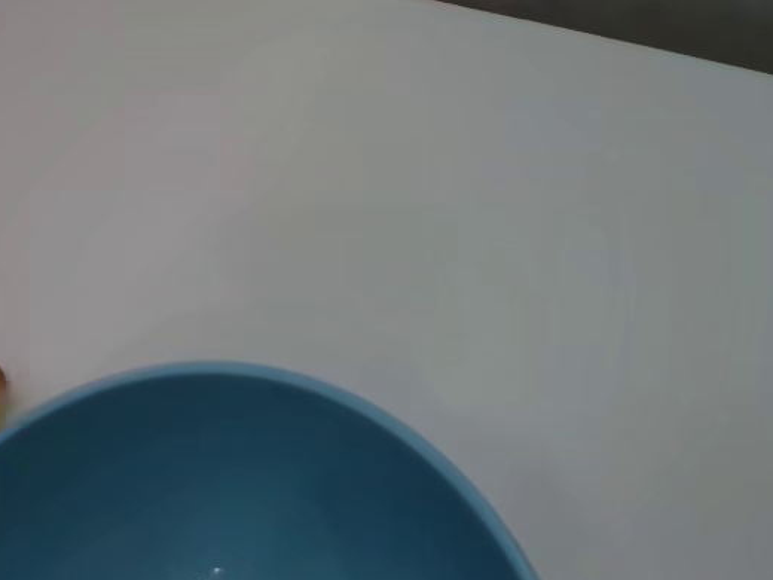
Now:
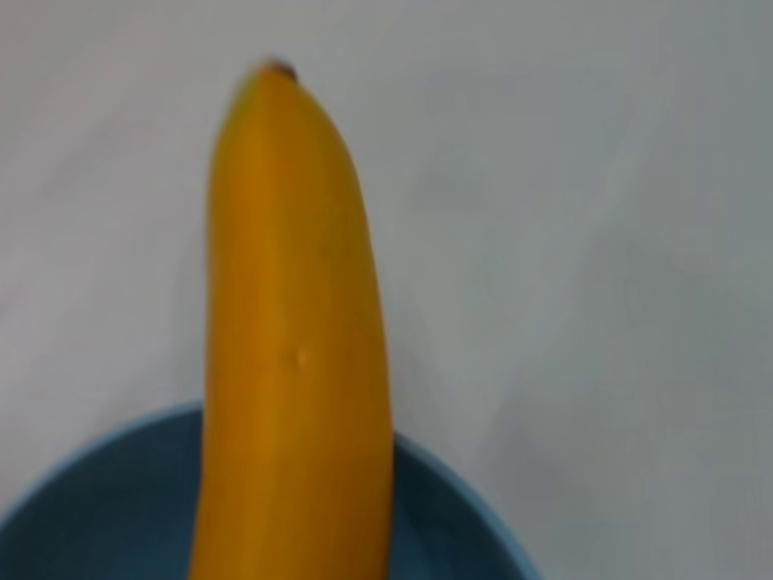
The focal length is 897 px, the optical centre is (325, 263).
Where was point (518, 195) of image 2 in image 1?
[327, 324]
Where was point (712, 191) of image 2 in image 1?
[483, 324]
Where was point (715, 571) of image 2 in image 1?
out of view
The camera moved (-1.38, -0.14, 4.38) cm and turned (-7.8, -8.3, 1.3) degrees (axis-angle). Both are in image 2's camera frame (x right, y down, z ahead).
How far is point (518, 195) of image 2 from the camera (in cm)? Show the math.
Same point in image 1: (327, 324)
Lens distortion: small
Corrected for the turn = (327, 324) rotated by (7.8, 8.3, -1.3) degrees = (458, 200)
Disparity in x = 458 - 518 = -60 px
Pixels from centre = 458 - 325 = 133 px
Depth = (focal length * move right - pixels from centre * move ahead) / disparity = (897 * (-1.38) - 133 * 4.38) / (-60) = (-1237.86 - 582.54) / (-60) = -1820.4 / (-60) = 30.3 cm
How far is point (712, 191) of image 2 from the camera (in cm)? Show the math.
Same point in image 1: (483, 324)
Lens distortion: small
Corrected for the turn = (483, 324) rotated by (7.8, 8.3, -1.3) degrees = (622, 196)
Disparity in x = 622 - 712 = -90 px
Pixels from centre = 622 - 325 = 297 px
Depth = (focal length * move right - pixels from centre * move ahead) / disparity = (897 * (-1.38) - 297 * 4.38) / (-90) = (-1237.86 - 1300.86) / (-90) = -2538.72 / (-90) = 28.2 cm
